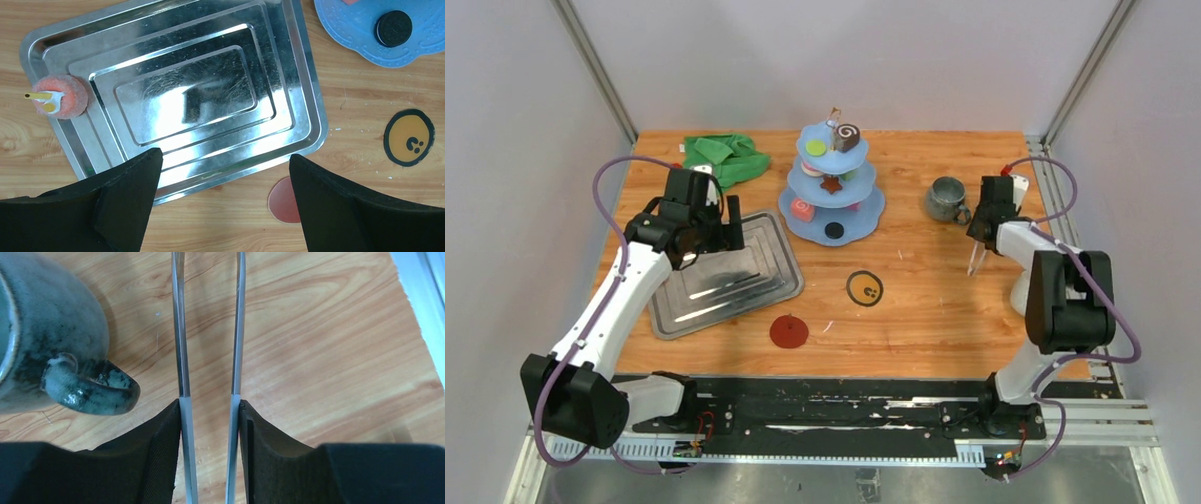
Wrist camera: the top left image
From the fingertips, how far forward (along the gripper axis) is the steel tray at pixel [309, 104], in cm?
15.0 centimetres
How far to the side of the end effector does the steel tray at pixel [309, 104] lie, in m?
right: 0.115 metres
